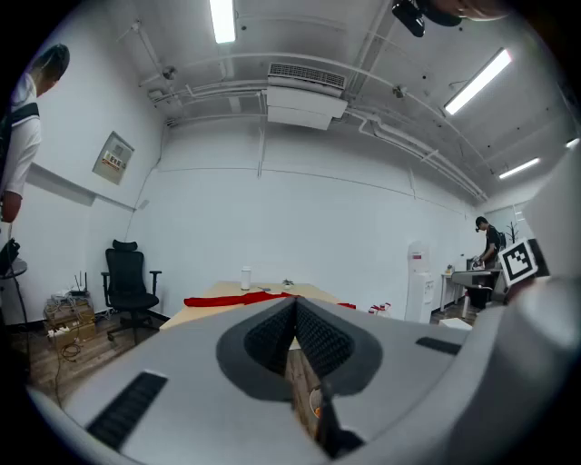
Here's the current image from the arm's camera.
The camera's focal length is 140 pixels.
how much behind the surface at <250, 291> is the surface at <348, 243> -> Something like 2.1ft.
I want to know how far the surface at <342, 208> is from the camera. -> It's about 5.6ft away.
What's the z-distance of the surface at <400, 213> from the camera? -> Its depth is about 6.0ft.
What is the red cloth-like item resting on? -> The red cloth-like item is on a light wooden table.
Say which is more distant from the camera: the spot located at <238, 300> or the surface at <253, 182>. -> the surface at <253, 182>
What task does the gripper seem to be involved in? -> It seems to be approaching a table with a red item on it, though the exact task isn't clear.
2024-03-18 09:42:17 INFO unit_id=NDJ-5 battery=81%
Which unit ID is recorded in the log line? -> NDJ-5
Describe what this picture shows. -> A fisheye view from a gripper shows a white-walled room with a table, an office chair, an air conditioning unit near the ceiling and people at the sides.
